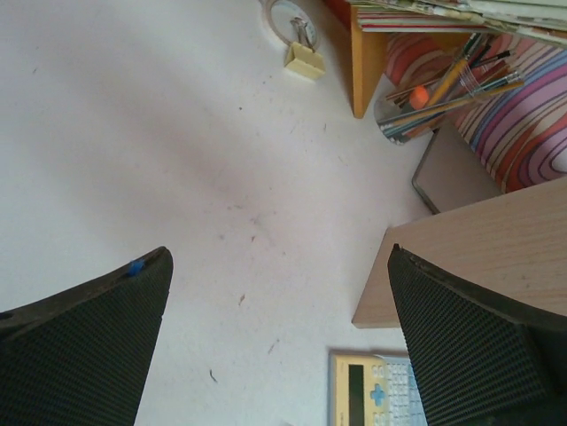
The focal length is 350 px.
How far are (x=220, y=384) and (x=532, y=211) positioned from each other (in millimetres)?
324

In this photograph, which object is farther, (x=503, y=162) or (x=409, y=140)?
(x=503, y=162)

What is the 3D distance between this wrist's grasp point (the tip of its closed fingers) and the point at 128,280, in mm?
63

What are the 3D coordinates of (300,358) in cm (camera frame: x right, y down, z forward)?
(1.7, 14.7, 35.2)

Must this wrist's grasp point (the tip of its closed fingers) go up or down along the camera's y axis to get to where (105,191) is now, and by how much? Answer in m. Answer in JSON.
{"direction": "up", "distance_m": 0.036}

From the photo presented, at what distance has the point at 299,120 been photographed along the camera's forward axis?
447 millimetres

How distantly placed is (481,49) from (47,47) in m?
0.478

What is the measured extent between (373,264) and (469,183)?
1.026 feet

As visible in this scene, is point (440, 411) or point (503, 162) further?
point (503, 162)

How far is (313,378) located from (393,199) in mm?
278

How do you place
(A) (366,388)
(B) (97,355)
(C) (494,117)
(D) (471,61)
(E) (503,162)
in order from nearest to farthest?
(B) (97,355) → (A) (366,388) → (D) (471,61) → (C) (494,117) → (E) (503,162)

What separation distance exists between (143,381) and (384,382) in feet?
1.089

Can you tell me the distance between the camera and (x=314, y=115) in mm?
464

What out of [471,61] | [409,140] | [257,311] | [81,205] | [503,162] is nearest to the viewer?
[81,205]

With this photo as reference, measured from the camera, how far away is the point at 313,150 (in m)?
0.444

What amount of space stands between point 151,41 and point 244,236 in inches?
8.82

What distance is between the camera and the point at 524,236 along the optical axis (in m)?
0.310

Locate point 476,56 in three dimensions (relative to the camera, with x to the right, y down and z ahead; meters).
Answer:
(0.245, -0.199, 0.438)

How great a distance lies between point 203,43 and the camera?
39.5cm

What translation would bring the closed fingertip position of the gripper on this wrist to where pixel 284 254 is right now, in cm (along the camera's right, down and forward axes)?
(0.3, 2.7, 22.7)

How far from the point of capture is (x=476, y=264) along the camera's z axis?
32.7 centimetres

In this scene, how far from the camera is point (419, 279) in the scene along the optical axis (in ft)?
0.386

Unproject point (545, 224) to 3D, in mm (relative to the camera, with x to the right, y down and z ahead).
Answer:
(230, 10, 302)

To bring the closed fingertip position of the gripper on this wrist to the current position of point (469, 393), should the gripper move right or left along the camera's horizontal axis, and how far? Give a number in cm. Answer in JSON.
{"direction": "right", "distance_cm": 4.9}

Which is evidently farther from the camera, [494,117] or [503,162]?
[503,162]

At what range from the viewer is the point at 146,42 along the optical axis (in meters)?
0.355

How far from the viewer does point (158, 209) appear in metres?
0.314
